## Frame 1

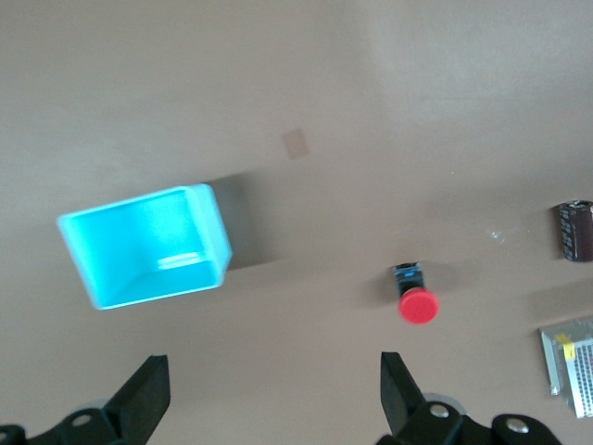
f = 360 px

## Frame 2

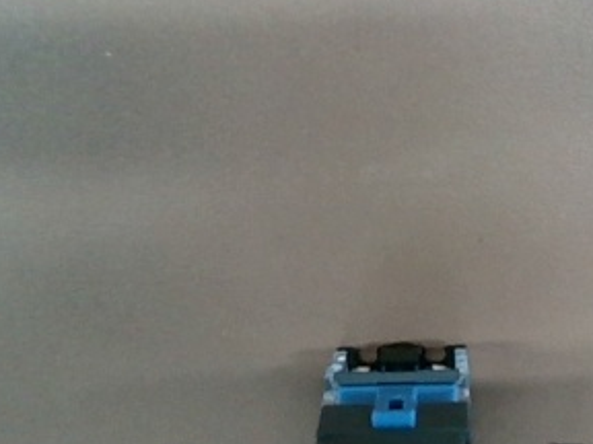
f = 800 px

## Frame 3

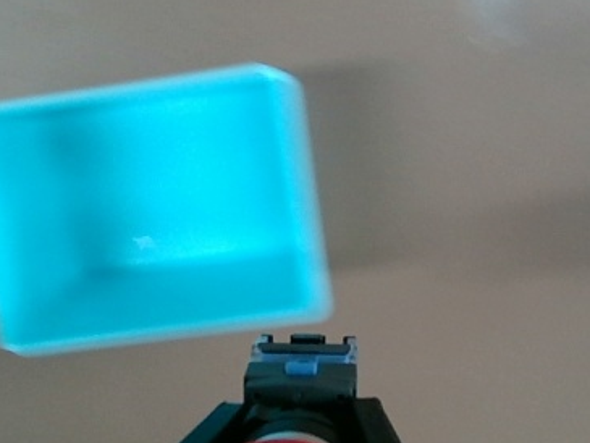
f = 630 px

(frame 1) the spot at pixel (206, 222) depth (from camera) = 37.1 centimetres
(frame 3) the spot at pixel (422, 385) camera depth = 36.0 centimetres
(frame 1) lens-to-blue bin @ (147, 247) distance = 44.3 centimetres
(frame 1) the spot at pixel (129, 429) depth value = 11.4 centimetres
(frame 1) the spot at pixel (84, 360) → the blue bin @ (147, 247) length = 20.4 centimetres
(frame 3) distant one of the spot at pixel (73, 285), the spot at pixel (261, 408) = the spot at pixel (73, 285)
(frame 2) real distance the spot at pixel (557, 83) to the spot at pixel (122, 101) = 8.9 centimetres
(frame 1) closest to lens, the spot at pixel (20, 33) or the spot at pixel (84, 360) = the spot at pixel (20, 33)
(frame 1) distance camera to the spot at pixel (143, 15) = 36.9 centimetres
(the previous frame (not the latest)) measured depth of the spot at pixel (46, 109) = 17.3 centimetres
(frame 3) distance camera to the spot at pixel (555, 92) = 30.9 centimetres
